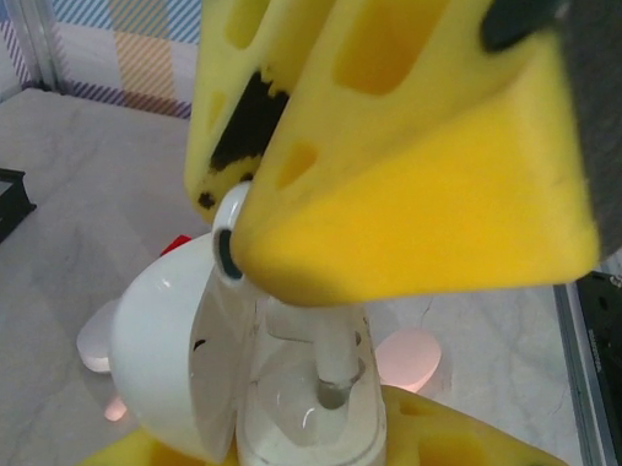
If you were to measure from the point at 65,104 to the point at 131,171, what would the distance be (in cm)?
20.0

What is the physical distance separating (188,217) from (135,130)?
19.9cm

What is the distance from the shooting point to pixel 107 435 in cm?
31.5

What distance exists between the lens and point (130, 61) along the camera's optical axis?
709mm

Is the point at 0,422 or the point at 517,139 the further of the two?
the point at 0,422

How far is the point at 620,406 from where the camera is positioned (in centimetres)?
35.6

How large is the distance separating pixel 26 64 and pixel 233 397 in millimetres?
817

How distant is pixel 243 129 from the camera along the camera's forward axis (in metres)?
0.06

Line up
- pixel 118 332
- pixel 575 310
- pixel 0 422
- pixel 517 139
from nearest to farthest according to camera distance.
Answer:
1. pixel 517 139
2. pixel 118 332
3. pixel 0 422
4. pixel 575 310

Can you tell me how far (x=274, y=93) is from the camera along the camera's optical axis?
2.47 inches

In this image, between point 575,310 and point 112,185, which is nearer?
point 575,310

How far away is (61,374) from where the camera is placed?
1.135ft

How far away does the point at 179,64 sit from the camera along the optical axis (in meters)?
0.69

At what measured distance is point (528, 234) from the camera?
4.4 centimetres

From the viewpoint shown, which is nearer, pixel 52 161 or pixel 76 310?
pixel 76 310

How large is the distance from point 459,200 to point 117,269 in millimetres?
433

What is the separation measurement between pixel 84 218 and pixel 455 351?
0.37m

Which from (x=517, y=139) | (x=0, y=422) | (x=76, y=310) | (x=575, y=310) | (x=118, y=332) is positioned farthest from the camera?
(x=575, y=310)

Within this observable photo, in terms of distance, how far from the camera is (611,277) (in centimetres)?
46.1

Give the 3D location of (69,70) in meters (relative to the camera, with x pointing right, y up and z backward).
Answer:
(-0.374, 0.252, -0.742)

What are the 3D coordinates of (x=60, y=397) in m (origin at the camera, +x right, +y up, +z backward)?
(-0.174, -0.115, -0.333)

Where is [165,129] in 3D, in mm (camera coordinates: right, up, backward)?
(-191, 136, -630)

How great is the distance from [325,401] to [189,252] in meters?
0.03
